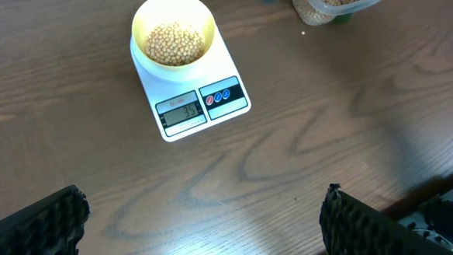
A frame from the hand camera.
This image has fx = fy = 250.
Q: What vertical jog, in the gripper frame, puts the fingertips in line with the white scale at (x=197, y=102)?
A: It's 8.5 cm down.
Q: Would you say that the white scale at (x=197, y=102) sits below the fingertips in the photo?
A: No.
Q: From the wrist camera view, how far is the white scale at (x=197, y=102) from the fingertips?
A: It measures 30.8 cm.
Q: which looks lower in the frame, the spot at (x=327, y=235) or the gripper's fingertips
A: The spot at (x=327, y=235) is lower in the frame.
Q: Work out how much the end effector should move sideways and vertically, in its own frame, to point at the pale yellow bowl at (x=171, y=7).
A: Move 5.4 cm left and 5.1 cm up.
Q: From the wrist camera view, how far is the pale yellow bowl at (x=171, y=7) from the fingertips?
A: It measures 35.0 cm.
